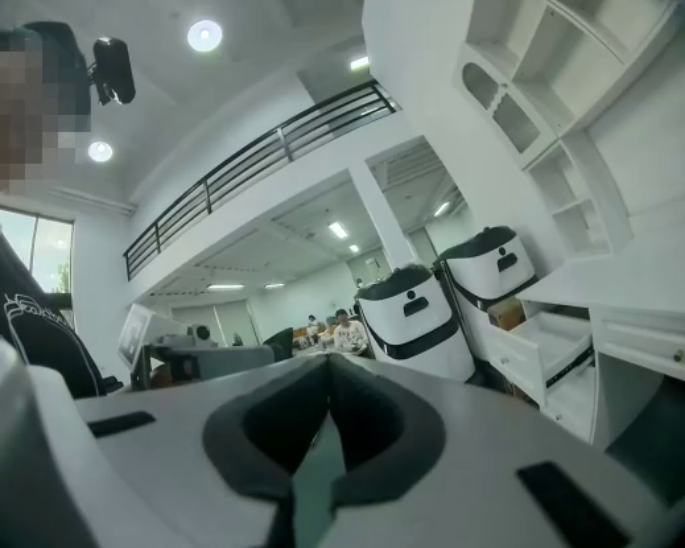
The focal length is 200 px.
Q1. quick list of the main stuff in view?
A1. white machines, drawers, shelves, railing, people, ceiling lights

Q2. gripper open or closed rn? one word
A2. Closed

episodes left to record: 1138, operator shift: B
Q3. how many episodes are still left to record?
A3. 1138 episodes

Q4. Tell me the distance between the machines at 416,308 and the spot at 496,219.
A4. About 1.14 m apart.

Q5. For this image, determine the depth of the machines at 416,308.
A5. Roughly 1.18 m from the viewpoint.

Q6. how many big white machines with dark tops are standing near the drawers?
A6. There are two white machines with dark tops.

